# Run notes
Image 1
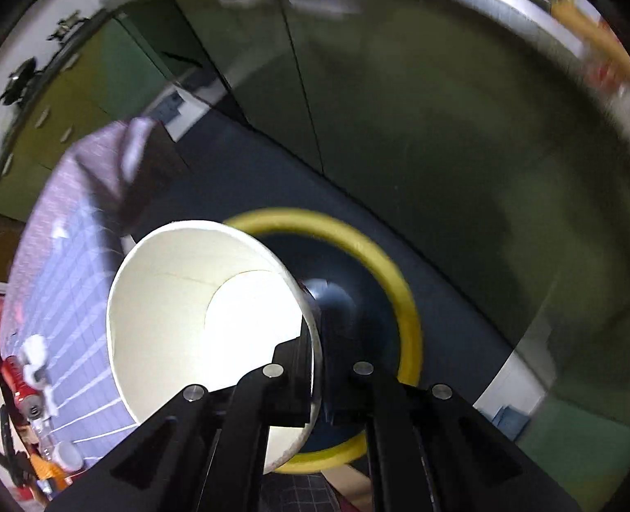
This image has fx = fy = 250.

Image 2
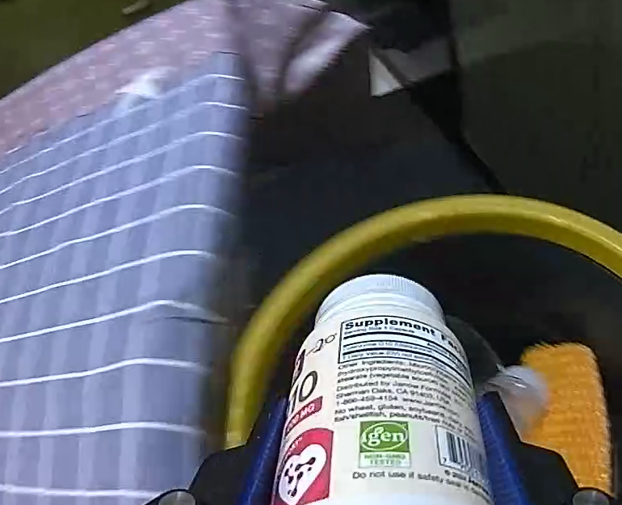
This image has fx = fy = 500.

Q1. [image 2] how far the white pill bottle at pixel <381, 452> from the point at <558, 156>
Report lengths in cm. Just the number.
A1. 71.9

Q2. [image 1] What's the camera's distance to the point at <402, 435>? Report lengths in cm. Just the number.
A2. 5.0

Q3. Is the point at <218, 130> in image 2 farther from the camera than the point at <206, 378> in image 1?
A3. Yes

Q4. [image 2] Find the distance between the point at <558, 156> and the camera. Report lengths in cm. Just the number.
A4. 67.7

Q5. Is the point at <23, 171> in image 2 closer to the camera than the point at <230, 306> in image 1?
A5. No

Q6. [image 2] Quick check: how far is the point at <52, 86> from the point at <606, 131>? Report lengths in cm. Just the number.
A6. 60.3

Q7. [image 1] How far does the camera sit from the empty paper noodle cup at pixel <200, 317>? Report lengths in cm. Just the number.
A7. 16.9

